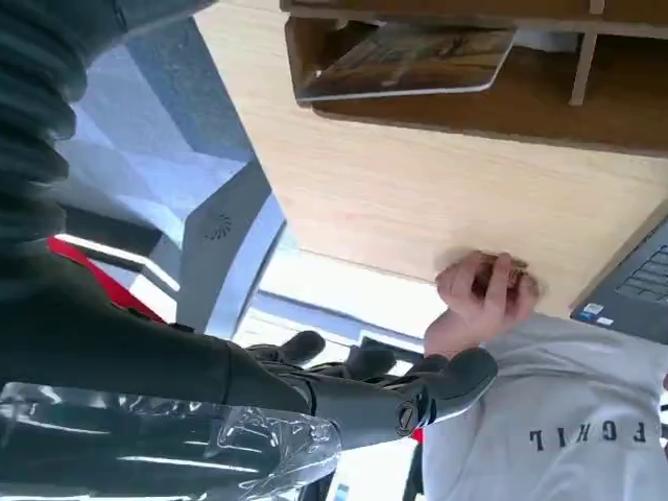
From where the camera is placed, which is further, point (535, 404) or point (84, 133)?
point (84, 133)

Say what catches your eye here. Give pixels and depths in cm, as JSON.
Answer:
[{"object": "card", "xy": [403, 56], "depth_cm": 13.7}]

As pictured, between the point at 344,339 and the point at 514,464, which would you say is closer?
the point at 514,464

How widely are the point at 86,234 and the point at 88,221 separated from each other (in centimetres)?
9.7

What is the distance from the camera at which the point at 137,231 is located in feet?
10.933

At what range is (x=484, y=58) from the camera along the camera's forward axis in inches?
4.65

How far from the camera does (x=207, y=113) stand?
1.809 meters

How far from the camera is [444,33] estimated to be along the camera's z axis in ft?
0.480

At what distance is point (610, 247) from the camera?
0.411 meters

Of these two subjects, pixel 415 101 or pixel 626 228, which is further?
pixel 626 228

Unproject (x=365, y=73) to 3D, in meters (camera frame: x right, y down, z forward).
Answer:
(0.010, -0.052, 0.132)

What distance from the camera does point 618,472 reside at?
2.256 feet

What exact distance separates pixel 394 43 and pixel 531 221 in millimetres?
320

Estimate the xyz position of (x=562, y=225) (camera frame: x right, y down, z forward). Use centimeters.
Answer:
(21.5, -2.3, 40.8)

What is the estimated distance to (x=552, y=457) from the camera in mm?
716

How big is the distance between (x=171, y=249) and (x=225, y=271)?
2.303 m

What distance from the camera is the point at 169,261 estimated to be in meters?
3.429

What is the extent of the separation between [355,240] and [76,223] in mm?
3323
